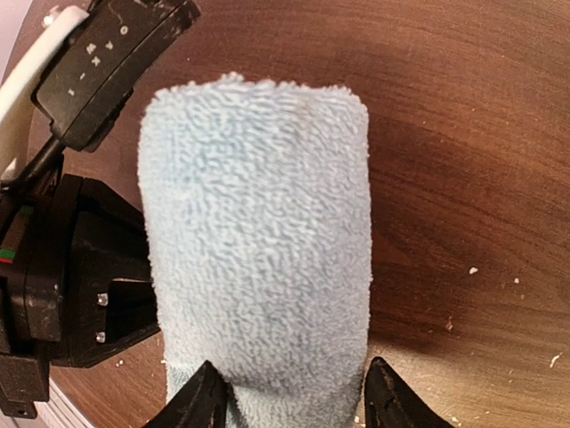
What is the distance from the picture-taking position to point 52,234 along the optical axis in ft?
0.23

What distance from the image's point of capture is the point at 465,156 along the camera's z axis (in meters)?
0.11

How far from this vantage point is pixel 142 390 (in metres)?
0.18

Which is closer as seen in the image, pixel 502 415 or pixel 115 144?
pixel 502 415

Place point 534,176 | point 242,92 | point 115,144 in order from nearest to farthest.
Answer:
1. point 242,92
2. point 534,176
3. point 115,144

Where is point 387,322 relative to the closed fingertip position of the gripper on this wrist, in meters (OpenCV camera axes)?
(0.041, -0.007, 0.028)

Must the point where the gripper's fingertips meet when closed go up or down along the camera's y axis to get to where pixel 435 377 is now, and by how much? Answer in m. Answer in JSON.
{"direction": "down", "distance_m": 0.021}

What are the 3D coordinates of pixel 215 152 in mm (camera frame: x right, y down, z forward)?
(-17, -14, 68)

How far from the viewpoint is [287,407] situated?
3.06 inches

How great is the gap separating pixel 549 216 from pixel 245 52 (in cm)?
16.7

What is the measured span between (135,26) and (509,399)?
20.1cm

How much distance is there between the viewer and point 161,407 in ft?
0.56

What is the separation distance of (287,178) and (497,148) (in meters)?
0.10

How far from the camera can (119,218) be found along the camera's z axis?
0.10 meters

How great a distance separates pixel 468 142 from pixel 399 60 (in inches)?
1.86

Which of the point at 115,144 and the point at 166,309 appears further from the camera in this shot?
the point at 115,144

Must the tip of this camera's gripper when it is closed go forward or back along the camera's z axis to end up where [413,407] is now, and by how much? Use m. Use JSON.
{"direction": "back", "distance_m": 0.033}

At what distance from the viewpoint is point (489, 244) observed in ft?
0.35

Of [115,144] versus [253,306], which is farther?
[115,144]

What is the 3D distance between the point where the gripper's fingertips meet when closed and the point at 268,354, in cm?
2.5

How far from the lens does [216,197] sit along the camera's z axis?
2.79 inches

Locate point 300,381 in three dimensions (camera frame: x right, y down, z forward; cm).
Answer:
(0.3, 4.8, 7.7)

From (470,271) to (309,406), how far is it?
0.272 feet

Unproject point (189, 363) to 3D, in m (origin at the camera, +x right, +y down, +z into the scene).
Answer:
(-0.031, 0.046, 0.081)

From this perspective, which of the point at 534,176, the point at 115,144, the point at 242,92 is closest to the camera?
the point at 242,92

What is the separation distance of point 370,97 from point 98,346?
154 mm

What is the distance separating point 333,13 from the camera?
127 mm
